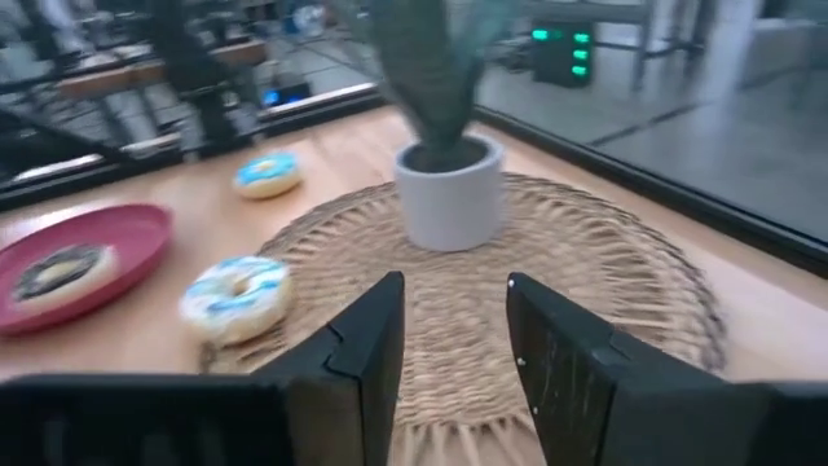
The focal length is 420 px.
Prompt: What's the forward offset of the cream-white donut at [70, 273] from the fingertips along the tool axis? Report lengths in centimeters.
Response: 24.2 centimeters from the fingertips.

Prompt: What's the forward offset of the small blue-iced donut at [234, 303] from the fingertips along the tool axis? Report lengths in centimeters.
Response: 17.1 centimeters from the fingertips.

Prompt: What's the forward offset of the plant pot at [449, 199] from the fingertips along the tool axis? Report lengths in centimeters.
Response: 23.4 centimeters from the fingertips.

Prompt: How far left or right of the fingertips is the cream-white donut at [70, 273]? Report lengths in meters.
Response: Something like 0.325 meters left.

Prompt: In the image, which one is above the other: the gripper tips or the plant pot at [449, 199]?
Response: The plant pot at [449, 199] appears above the gripper tips in the image.

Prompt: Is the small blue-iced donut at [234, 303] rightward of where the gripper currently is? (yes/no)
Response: No

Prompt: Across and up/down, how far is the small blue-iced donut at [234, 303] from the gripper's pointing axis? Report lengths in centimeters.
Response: It's 14.2 centimeters left and 10.2 centimeters down in the gripper's frame.

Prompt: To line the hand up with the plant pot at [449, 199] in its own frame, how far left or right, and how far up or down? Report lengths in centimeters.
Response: The in-plane displacement from the gripper axis to the plant pot at [449, 199] amounts to 1.9 centimeters right and 4.1 centimeters down.

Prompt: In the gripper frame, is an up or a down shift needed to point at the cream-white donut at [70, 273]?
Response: For pointing at the cream-white donut at [70, 273], the required vertical shift in the gripper frame is down.

